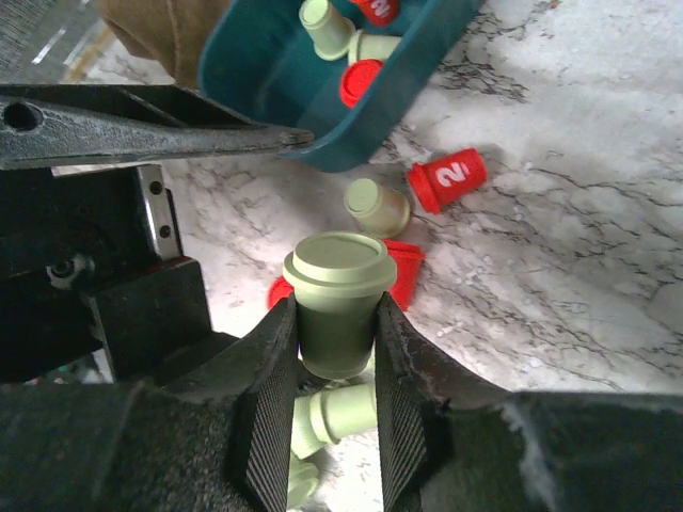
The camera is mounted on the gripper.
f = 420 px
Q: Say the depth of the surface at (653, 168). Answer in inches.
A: Depth: 9 inches.
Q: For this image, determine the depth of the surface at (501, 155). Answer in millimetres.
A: It's roughly 272 millimetres from the lens.
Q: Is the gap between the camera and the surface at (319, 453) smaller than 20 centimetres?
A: no
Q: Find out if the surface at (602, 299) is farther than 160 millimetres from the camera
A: yes
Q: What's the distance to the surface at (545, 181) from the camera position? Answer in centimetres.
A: The surface at (545, 181) sits about 26 centimetres away.
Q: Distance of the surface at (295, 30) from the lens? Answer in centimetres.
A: Somewhere near 36 centimetres.
